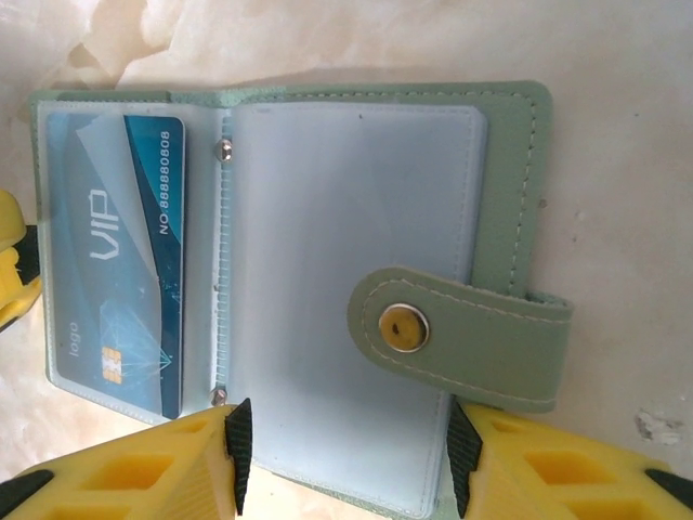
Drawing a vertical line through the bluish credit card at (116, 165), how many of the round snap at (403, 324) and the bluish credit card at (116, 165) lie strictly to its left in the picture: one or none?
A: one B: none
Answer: B
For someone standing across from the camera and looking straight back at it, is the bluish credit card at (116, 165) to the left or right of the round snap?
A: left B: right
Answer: B
